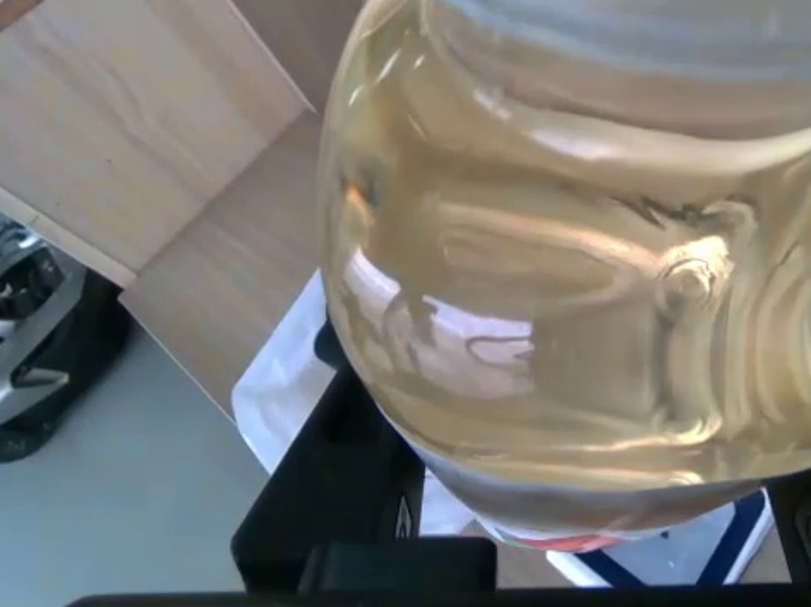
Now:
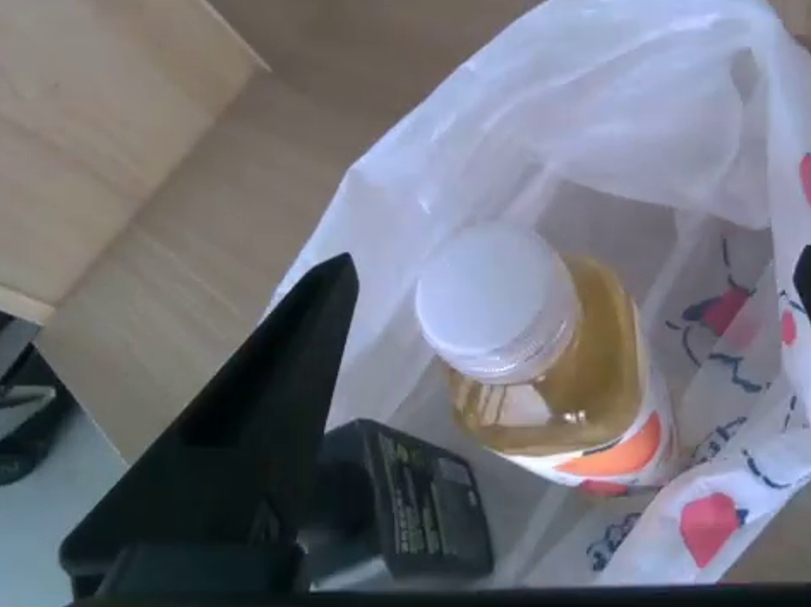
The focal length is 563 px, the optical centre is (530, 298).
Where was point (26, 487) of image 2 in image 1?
[29, 465]
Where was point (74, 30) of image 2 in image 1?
[185, 76]
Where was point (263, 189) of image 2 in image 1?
[307, 198]
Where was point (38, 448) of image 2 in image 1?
[44, 430]
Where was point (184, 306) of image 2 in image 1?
[244, 276]
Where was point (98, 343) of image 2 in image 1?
[176, 301]
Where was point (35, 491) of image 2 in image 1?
[38, 467]
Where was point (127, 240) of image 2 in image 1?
[198, 230]
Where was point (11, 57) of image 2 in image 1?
[142, 93]
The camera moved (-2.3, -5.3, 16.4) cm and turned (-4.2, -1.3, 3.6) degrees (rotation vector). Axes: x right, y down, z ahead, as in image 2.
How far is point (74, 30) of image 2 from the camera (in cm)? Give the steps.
Same point in image 1: (185, 76)
Lens distortion: small
Corrected for the turn = (185, 76) rotated by (4.2, 1.3, -3.6) degrees = (177, 53)
Disparity in x = 177 - 74 = 103 px
Pixels from centre = 177 - 530 = -353 px
Depth = (focal length * move right - pixels from centre * move ahead) / disparity = (563 * (-2.3) - (-353) * 16.4) / 103 = (-1294.9 - (-5789.2)) / 103 = 4494.3 / 103 = 43.6 cm
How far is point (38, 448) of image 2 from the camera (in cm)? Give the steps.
Same point in image 1: (44, 430)
Lens distortion: small
Corrected for the turn = (44, 430) rotated by (4.2, 1.3, -3.6) degrees = (81, 414)
Disparity in x = 81 - 38 = 43 px
Pixels from centre = 81 - 530 = -449 px
Depth = (focal length * move right - pixels from centre * move ahead) / disparity = (563 * (-2.3) - (-449) * 16.4) / 43 = (-1294.9 - (-7363.6)) / 43 = 6068.7 / 43 = 141.1 cm
